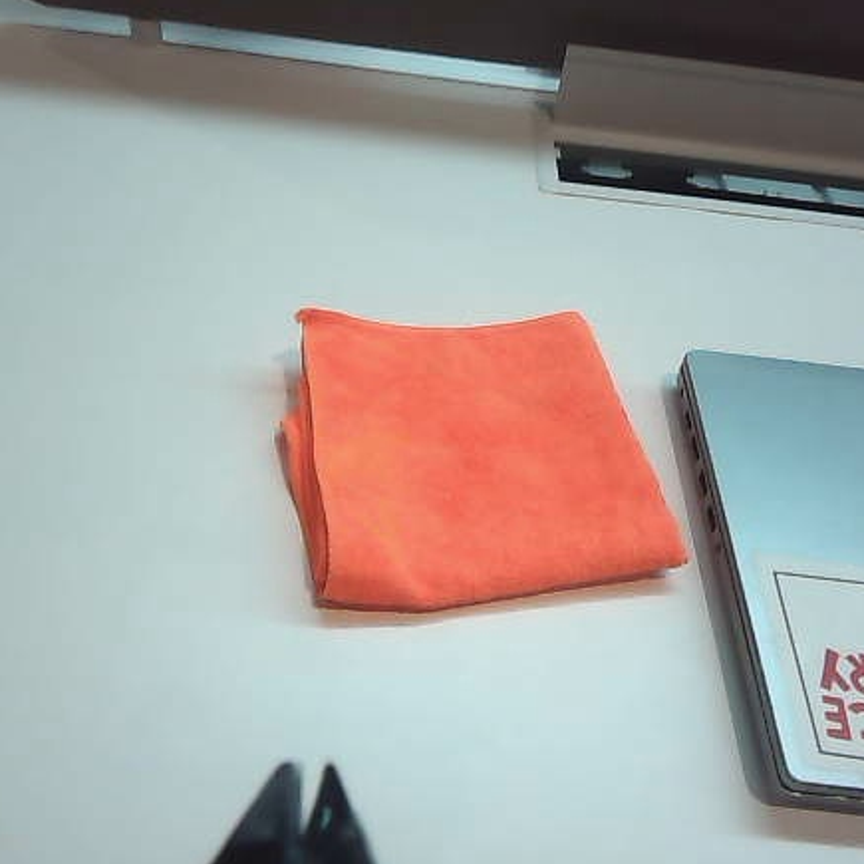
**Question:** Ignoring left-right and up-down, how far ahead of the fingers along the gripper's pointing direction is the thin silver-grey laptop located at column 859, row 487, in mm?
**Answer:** 279

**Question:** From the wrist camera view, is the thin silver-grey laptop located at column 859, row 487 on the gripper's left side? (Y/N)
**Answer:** N.

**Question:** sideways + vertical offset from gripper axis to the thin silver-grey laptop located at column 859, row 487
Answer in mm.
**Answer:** right: 212; down: 134

